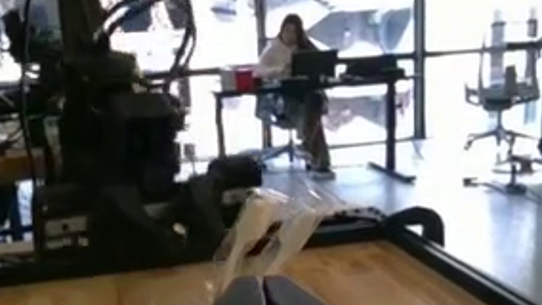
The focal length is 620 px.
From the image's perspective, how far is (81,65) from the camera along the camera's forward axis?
1.848 feet

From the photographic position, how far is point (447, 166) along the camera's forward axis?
4358mm

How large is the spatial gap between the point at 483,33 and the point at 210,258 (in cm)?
430.9

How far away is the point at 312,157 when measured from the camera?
401.3cm

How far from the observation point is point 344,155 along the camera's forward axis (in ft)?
14.345

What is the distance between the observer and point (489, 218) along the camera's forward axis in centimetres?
349.2

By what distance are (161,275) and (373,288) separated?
0.240m

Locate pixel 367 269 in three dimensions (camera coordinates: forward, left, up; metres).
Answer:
(0.707, -0.107, -0.133)

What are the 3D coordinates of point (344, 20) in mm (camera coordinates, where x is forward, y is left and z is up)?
(4561, -506, 932)

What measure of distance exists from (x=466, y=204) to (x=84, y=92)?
3.453 metres

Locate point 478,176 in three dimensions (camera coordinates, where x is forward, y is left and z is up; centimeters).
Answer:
(413.3, -132.0, -16.2)

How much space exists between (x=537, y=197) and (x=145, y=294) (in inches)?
142.55

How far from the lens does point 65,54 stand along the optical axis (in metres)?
0.571

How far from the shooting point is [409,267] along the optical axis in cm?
70.9

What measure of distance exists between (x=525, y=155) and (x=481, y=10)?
113.1cm

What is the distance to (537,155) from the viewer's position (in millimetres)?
4124

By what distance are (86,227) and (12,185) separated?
3.708ft

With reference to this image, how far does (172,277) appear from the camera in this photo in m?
0.699
